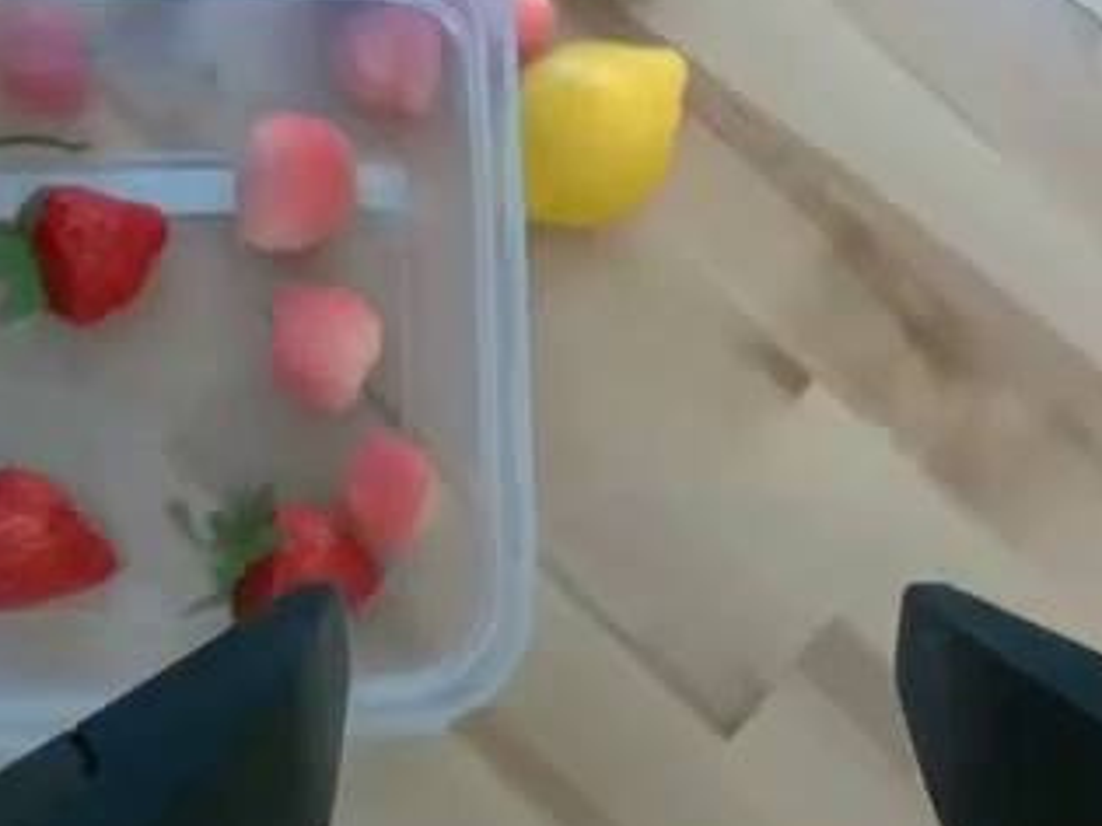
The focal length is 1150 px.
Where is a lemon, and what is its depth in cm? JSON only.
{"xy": [603, 89], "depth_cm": 27.7}
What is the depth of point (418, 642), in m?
0.28
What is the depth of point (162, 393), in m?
0.29
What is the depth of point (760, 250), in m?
0.31
